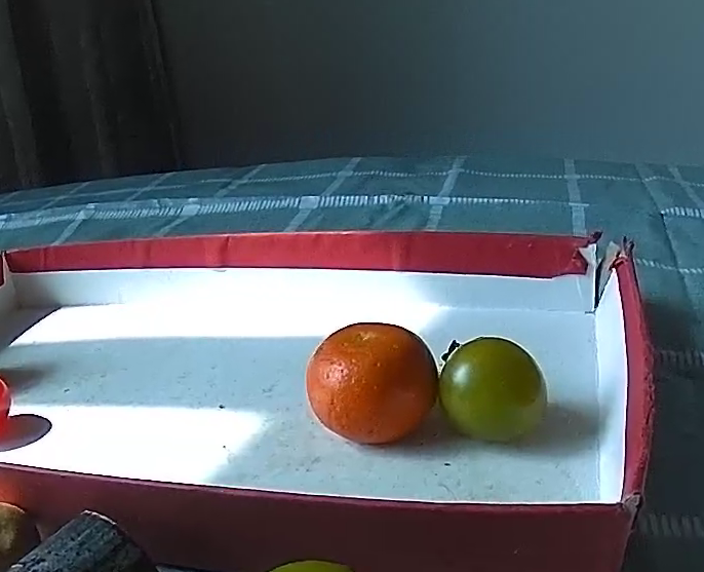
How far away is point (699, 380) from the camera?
0.910 feet

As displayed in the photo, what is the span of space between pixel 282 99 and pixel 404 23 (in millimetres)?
272

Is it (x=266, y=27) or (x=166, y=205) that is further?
(x=266, y=27)

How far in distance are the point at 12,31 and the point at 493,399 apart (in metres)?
1.12

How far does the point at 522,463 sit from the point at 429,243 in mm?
138

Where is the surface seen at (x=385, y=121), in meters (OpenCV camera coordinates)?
(0.057, -0.278, 1.275)

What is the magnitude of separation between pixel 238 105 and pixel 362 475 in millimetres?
1233

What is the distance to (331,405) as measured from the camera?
9.82 inches

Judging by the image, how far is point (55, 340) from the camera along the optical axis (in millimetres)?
362

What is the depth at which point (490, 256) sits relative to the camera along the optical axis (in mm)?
346

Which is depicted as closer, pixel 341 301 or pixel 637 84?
pixel 341 301

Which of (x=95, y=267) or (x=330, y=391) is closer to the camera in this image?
(x=330, y=391)

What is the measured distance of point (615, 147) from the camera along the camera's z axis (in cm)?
110.8

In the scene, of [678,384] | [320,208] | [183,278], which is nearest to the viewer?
[678,384]

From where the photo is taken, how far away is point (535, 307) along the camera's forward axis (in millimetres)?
343

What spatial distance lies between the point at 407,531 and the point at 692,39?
1.03 meters

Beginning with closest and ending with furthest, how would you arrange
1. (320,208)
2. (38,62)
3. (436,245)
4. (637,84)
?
1. (436,245)
2. (320,208)
3. (637,84)
4. (38,62)

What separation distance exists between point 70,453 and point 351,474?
107mm

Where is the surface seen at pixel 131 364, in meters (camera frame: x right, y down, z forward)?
(-0.097, 0.033, 0.328)

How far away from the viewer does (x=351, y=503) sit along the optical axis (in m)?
0.17

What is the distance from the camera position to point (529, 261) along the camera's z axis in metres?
0.34

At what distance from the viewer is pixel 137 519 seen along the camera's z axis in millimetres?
192

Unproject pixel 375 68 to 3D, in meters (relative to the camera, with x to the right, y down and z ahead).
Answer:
(0.041, -0.363, 1.243)
